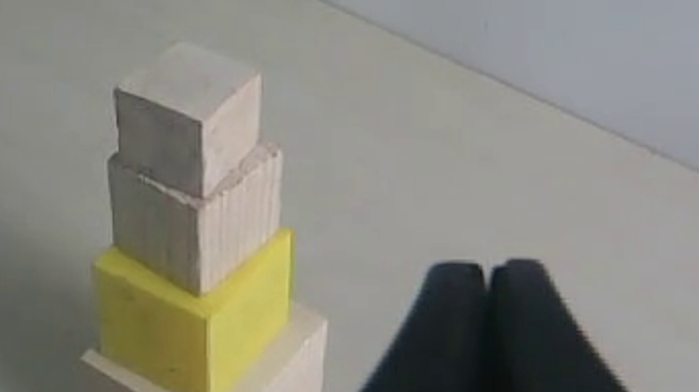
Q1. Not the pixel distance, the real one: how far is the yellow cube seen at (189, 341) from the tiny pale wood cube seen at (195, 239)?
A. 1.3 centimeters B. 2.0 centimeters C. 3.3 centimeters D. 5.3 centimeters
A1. D. 5.3 centimeters

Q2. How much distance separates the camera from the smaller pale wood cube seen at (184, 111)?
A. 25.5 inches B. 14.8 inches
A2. B. 14.8 inches

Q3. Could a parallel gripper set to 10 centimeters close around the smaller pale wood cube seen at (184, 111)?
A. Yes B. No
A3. A. Yes

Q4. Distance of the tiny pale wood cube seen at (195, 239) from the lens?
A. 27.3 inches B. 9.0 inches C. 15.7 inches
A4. C. 15.7 inches

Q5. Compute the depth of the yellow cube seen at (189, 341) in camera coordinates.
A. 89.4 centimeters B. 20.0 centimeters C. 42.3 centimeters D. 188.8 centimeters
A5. C. 42.3 centimeters

